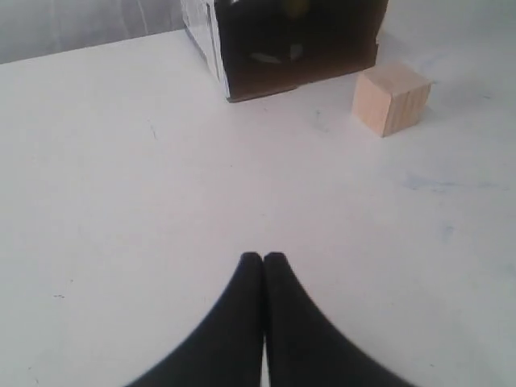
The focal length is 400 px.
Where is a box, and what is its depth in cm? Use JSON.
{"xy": [242, 56], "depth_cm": 52.1}
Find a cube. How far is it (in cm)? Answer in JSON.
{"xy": [390, 99], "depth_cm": 45.0}
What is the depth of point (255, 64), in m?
0.54
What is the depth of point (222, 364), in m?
0.07
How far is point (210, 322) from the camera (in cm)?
8.0
